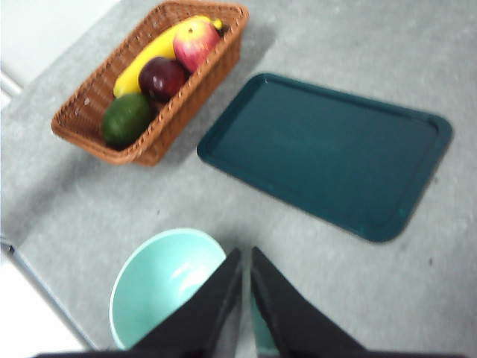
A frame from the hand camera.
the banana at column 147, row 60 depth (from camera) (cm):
51
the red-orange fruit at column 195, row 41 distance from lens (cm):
47
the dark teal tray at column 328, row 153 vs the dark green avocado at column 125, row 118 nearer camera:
dark teal tray
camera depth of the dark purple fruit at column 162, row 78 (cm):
46
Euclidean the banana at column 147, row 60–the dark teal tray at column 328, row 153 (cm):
31
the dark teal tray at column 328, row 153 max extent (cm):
27
